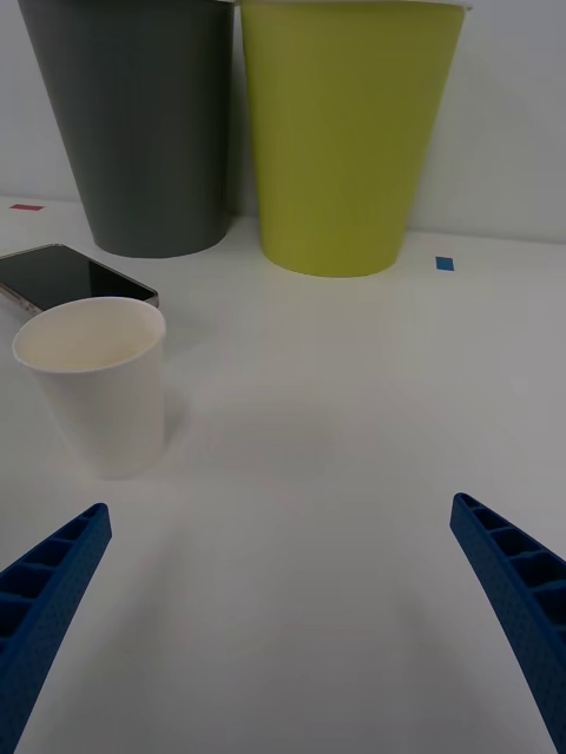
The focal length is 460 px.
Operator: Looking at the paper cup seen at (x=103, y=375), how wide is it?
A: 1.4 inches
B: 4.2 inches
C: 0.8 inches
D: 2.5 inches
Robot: D
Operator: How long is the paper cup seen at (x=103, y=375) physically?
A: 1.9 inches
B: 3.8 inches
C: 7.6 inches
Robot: B
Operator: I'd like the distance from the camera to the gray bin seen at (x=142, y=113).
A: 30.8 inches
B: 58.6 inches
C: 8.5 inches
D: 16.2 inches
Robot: D
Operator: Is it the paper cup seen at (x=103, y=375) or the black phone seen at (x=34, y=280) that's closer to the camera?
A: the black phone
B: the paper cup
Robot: B
